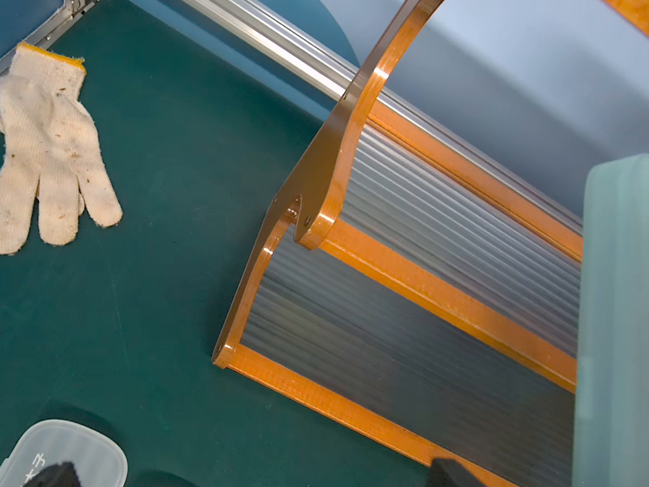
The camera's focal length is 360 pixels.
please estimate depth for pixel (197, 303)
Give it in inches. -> Pixel (197, 303) sits about 12.1 in away.
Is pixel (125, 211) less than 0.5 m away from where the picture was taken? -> yes
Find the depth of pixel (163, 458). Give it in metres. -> Roughly 0.246 m from the viewpoint.
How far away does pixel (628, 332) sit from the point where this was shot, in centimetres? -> Somewhere near 16.8 cm.
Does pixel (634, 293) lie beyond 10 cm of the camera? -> yes
